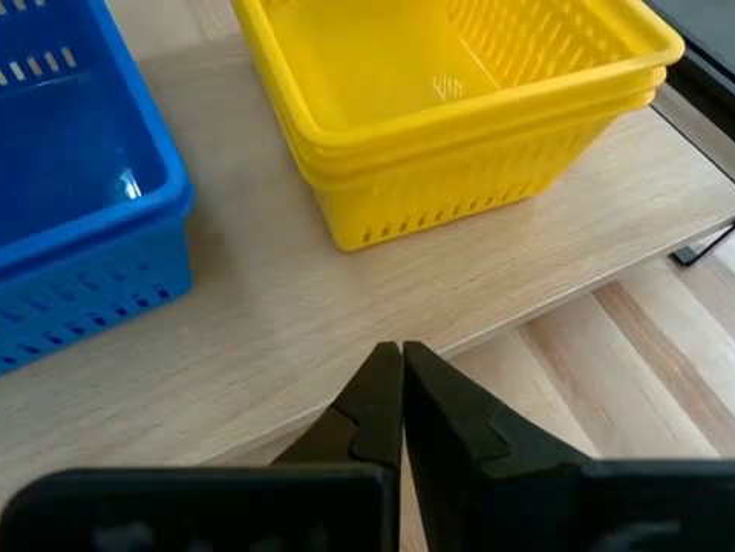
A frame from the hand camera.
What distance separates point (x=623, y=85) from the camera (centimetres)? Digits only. 15.1
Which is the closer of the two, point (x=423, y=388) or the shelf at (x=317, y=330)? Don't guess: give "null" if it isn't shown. point (x=423, y=388)
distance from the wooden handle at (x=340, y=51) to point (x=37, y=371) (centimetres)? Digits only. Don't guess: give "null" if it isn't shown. null
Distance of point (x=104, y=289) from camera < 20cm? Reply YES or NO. YES.
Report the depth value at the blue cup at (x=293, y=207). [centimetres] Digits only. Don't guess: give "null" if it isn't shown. null
